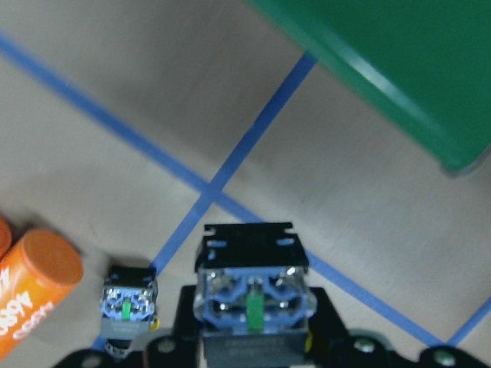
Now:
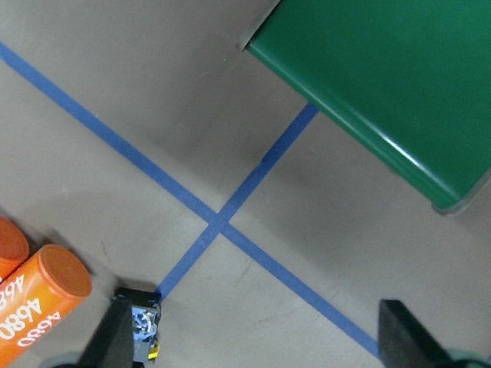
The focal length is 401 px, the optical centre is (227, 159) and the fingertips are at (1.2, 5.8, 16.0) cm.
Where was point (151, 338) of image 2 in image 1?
[149, 316]
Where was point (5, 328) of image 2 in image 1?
out of view
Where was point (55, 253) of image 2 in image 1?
[39, 241]
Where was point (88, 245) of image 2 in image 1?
[74, 224]
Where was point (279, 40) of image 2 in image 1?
out of view
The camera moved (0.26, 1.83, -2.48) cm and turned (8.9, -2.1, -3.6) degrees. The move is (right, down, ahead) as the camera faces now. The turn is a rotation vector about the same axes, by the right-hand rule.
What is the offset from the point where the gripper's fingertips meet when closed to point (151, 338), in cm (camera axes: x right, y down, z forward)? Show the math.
Same point in image 1: (149, 316)
Lens distortion: small
Without the rotation = (149, 316) rotated by (-8.9, 2.1, 3.6) degrees = (146, 386)
Shift in y = 386 - 338 = 48 px
Pixels from centre = 386 - 159 = 227 px
Depth = (focal length * move down - pixels from centre * move ahead) / shift = (401 * 1.83 - 227 * (-2.48)) / 48 = (733.83 - (-562.96)) / 48 = 1296.79 / 48 = 27.0 cm
Right of the camera = (x - centre x) * depth / focal length = (151 - 227) * 27.0 / 401 = -5.1 cm
Down from the camera = (y - centre y) * depth / focal length = (338 - 159) * 27.0 / 401 = 12.1 cm
Offset = (right, down, depth) - fingertips = (-5.1, 12.1, 27.0) - (1.2, 5.8, 16.0) = (-6.3, 6.3, 11.0) cm
Between the fingers? no
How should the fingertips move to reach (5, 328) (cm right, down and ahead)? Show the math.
Same point in image 1: out of view, so can't triangulate
Estimated depth: about 25.2 cm
Right of the camera = (x - centre x) * depth / focal length = (5 - 227) * 25.2 / 401 = -14.0 cm
Down from the camera = (y - centre y) * depth / focal length = (328 - 159) * 25.2 / 401 = 10.6 cm
Offset = (right, down, depth) - fingertips = (-14.0, 10.6, 25.2) - (1.2, 5.8, 16.0) = (-15.2, 4.8, 9.2) cm
Between the fingers? no
